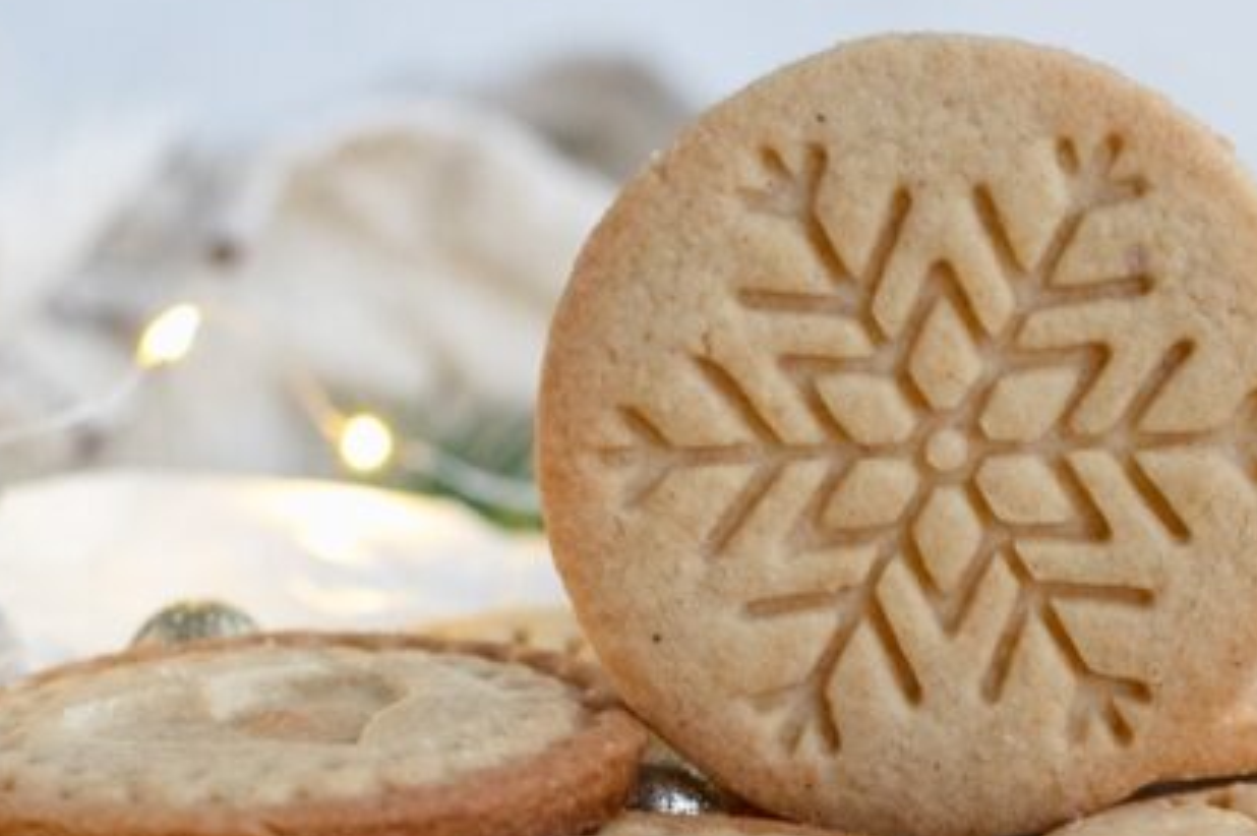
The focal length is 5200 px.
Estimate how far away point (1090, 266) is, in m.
0.450
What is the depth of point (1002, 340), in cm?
45.1
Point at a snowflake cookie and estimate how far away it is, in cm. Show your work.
Pixel: (938, 437)
Edge pixels: (730, 788), (1148, 96)
Size in pixels = √((1148 − 730)² + (788 − 96)²) = 808 px
Physical size ≈ 7.1 cm
Distance from the camera = focal length × physical size / size in pixels = 5200 × 7.1 / 808 = 45.7 cm
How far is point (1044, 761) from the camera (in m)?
0.460
